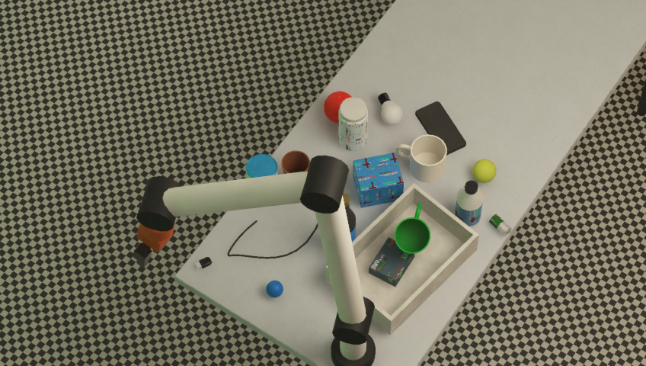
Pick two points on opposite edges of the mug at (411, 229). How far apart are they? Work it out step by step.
True size ~ 7.7 cm
Edge pixels: (395, 235), (427, 225)
Size in the image = sqrt((427 - 395)**2 + (235 - 225)**2) = 34 px
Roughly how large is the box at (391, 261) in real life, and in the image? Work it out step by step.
True size ~ 8.3 cm
Edge pixels: (381, 278), (399, 249)
Size in the image = sqrt((399 - 381)**2 + (278 - 249)**2) = 34 px
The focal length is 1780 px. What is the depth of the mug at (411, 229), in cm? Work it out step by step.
Depth = focal length * true size / size in the image = 1780 * 7.7 / 34 = 403.1 cm
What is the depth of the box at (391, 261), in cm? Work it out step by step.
Depth = focal length * true size / size in the image = 1780 * 8.3 / 34 = 434.5 cm
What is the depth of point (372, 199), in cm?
418.6
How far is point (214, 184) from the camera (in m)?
3.48
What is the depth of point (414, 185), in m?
4.15
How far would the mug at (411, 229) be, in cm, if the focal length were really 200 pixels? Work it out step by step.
Depth = focal length * true size / size in the image = 200 * 7.7 / 34 = 45.3 cm
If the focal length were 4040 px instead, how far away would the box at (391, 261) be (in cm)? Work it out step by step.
Depth = focal length * true size / size in the image = 4040 * 8.3 / 34 = 986.2 cm
